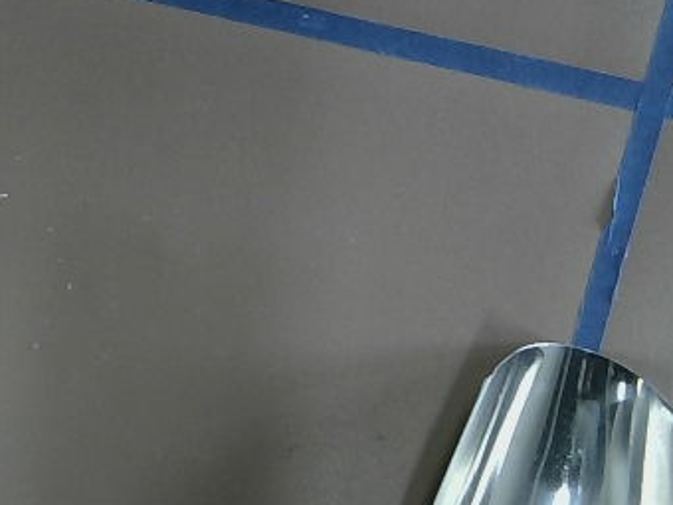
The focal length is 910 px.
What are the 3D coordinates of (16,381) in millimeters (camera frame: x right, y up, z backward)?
(-118, -47, -334)

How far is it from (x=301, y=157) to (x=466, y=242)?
0.065 m

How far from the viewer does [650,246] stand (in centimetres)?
32.4

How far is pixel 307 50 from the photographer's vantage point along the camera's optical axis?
0.320 metres

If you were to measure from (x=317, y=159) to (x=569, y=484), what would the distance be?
0.142 m

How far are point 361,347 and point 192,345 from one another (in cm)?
6.1

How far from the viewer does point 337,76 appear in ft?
1.053

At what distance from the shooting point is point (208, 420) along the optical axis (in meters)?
0.333

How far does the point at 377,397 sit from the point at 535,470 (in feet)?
0.198

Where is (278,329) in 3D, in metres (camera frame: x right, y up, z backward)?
(-0.021, -0.028, -0.330)

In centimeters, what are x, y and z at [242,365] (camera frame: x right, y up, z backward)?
(-3.4, -4.1, -33.1)

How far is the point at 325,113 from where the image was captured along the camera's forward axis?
322mm

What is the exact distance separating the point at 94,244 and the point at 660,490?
21.8 centimetres

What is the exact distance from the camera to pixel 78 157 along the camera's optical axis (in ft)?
1.068

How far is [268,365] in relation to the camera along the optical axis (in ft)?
1.086

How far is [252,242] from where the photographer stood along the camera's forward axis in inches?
12.88

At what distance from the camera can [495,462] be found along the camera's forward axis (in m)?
0.317

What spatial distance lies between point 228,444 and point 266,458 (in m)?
0.015
